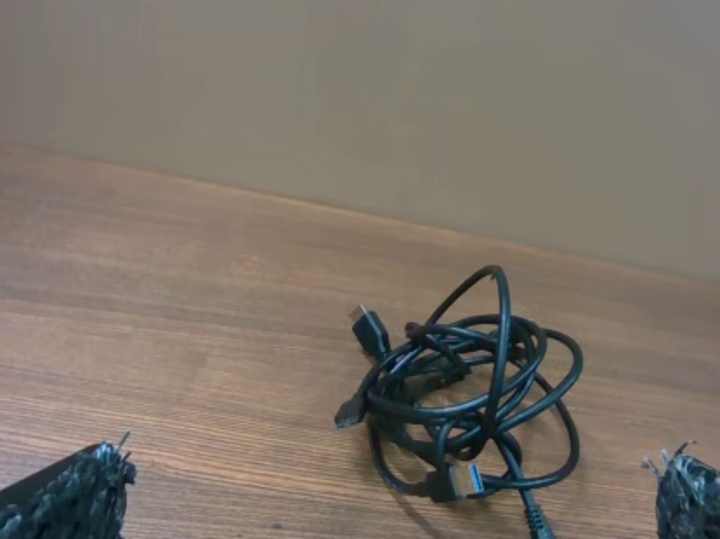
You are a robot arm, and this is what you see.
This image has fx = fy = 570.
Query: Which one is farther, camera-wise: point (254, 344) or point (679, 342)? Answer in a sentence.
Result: When point (254, 344) and point (679, 342) are compared by camera distance, the farther is point (679, 342).
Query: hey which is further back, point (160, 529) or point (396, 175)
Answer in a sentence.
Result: Seen from the camera, of point (160, 529) and point (396, 175) the further one is point (396, 175).
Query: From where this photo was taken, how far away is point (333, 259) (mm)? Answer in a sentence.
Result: Point (333, 259) has a depth from the camera of 518 mm.
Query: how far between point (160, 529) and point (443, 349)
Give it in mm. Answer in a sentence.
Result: The straight-line distance between point (160, 529) and point (443, 349) is 187 mm.
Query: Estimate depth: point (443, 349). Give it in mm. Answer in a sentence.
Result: From the lens, point (443, 349) is about 358 mm away.
